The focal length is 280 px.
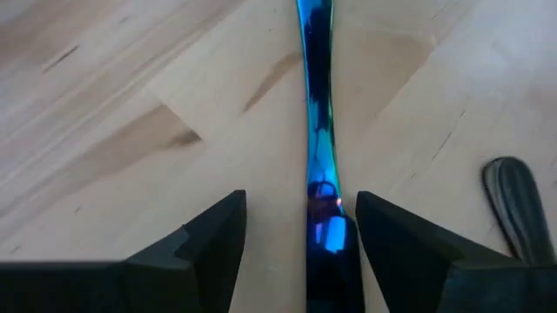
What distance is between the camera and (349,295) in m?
0.101

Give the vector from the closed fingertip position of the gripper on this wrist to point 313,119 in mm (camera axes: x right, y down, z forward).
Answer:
(4, -33, 7)

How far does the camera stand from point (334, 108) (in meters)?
0.125

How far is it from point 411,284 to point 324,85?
81 mm

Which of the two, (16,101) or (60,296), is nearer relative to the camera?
(60,296)

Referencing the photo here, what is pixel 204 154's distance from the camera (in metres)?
0.117

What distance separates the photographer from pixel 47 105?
0.418ft

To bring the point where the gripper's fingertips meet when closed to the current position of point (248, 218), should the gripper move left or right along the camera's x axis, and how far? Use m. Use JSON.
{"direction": "left", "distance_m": 0.022}

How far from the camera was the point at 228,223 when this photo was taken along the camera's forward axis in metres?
0.078

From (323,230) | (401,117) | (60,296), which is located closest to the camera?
(60,296)

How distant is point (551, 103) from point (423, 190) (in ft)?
0.267

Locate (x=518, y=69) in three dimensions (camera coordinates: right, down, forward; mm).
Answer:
(119, -43, 138)

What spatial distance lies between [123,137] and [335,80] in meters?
0.098

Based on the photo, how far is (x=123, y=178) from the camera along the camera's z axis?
0.387ft

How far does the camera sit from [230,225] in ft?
0.263

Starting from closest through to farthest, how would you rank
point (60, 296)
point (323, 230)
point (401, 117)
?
point (60, 296) → point (323, 230) → point (401, 117)

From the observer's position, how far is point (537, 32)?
0.146 m

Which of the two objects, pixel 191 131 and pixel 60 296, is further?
pixel 191 131

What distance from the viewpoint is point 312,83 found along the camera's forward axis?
0.120 m

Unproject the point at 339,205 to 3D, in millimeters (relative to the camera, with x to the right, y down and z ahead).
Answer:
(24, 19, 109)

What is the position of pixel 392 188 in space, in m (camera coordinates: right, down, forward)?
(0.047, 0.013, 0.115)

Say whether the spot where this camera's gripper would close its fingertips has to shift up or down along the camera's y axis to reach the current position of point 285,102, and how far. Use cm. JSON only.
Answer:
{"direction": "up", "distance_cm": 4.2}

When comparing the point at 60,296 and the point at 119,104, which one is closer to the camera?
the point at 60,296

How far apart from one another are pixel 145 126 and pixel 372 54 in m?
0.111

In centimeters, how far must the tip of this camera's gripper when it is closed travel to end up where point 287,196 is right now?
0.8

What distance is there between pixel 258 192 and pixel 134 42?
9.9 cm

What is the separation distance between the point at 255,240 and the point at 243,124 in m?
0.048
